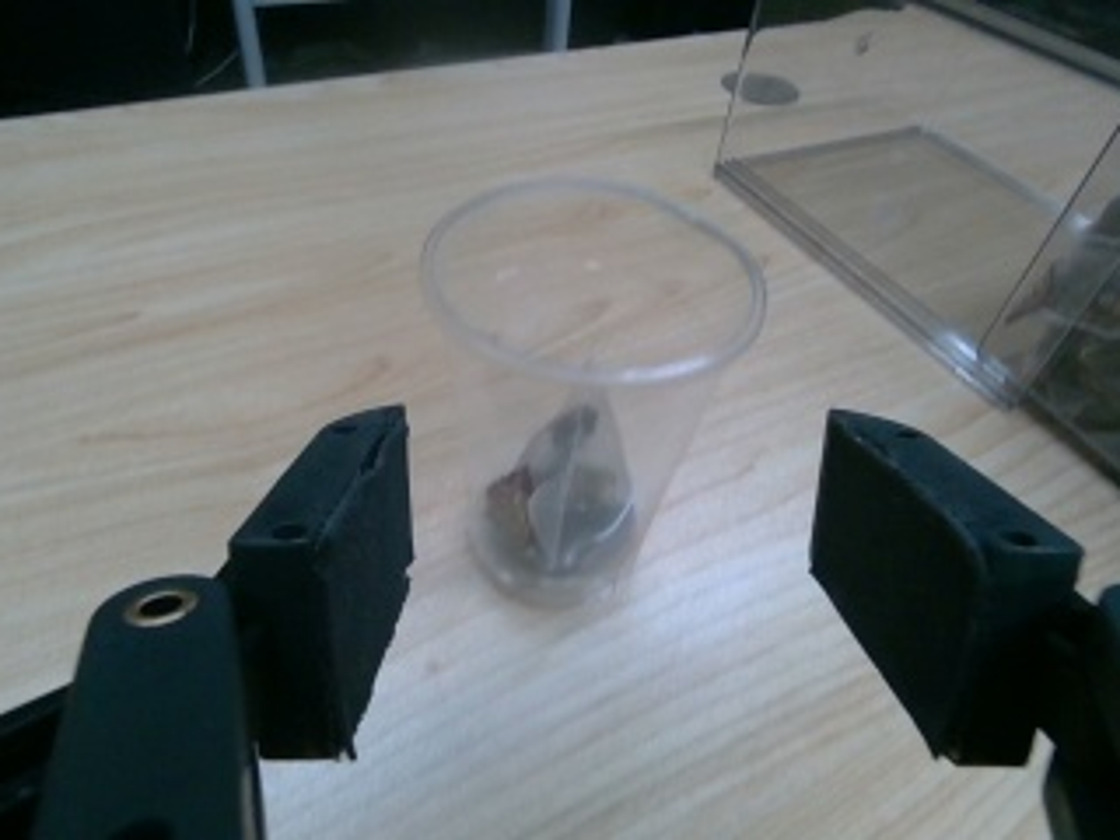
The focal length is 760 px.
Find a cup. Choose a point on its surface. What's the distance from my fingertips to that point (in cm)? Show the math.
Where the fingertips would meet: pixel (603, 471), depth ≈ 11.4 cm
Cup: pixel (593, 292), depth ≈ 19.3 cm
Ahead = object depth - fingertip depth = 19.3 - 11.4 = 7.9 cm
Right of the fingertips ≈ 0.4 cm
Down from the fingertips ≈ -4.0 cm
Straight-line distance = sqrt(ahead^2 + right^2 + down^2) = sqrt(7.9^2 + 0.4^2 + (-4.0)^2) = 8.9 cm
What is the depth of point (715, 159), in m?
0.394
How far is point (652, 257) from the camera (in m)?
0.181
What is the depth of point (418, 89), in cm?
42.4
